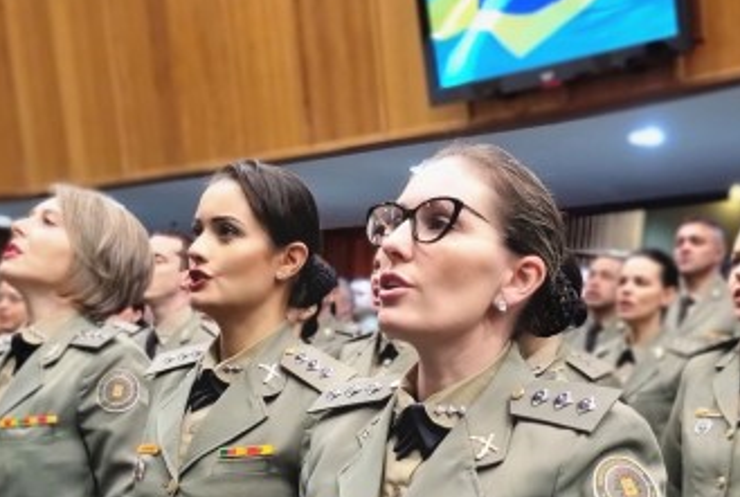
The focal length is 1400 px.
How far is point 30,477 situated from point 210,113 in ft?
12.7

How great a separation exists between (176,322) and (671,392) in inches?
51.4

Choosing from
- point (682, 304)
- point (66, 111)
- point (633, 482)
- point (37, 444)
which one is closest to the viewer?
point (633, 482)

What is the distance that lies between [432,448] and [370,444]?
8 centimetres

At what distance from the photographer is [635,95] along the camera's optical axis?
3.79 meters

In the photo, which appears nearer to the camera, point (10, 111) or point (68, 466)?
point (68, 466)

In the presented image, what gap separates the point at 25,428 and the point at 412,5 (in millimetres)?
3183

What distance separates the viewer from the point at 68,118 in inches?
271

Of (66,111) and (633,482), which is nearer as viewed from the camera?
(633,482)

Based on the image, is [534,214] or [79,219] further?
[79,219]

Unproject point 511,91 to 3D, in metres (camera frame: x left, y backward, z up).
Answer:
(-0.45, -4.50, 0.50)

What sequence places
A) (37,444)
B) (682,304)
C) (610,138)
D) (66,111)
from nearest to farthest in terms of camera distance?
1. (610,138)
2. (37,444)
3. (682,304)
4. (66,111)

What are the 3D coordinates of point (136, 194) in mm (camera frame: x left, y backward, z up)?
(521, -3170, 118)

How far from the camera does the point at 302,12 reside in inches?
222

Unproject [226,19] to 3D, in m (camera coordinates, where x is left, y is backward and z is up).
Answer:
(0.60, -6.04, 0.96)

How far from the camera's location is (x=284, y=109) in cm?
567

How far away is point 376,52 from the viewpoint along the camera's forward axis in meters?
5.26

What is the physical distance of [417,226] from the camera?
1.35 metres

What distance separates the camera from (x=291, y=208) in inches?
77.4

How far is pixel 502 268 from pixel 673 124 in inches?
49.9

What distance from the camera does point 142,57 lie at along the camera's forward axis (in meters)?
6.47

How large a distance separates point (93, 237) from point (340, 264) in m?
0.68

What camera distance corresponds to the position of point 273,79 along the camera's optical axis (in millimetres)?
5736
